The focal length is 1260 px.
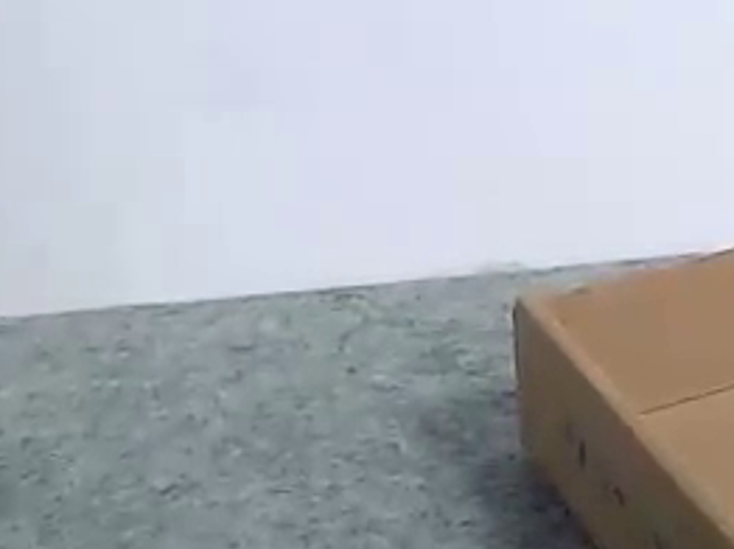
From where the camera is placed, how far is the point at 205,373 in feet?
1.409

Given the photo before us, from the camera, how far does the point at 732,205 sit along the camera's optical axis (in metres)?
0.467

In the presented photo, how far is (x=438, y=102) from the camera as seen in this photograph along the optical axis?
451 mm

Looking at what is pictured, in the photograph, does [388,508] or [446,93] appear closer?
[388,508]

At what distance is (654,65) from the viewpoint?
1.462 ft

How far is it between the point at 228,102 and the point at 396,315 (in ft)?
0.305

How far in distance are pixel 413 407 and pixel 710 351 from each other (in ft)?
0.306

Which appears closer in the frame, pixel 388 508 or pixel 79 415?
pixel 388 508

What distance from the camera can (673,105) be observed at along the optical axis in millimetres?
451

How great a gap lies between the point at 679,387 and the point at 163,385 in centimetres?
16.9

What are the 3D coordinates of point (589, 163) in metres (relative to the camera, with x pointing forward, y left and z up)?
(0.460, -0.081, 0.040)

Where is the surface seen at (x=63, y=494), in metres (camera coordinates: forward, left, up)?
(0.375, 0.089, -0.065)

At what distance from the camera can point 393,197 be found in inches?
18.35

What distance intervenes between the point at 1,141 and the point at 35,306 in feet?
0.205

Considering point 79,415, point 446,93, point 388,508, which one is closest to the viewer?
point 388,508

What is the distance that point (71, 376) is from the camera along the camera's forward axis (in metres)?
0.437

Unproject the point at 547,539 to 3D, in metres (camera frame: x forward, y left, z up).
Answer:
(0.330, -0.048, -0.070)

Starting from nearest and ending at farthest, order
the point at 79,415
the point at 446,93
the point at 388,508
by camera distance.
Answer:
the point at 388,508 → the point at 79,415 → the point at 446,93

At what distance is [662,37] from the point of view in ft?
1.448

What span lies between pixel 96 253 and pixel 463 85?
147mm

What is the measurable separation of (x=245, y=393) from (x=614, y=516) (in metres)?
0.151

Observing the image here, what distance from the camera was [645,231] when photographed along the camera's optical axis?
47.1 cm
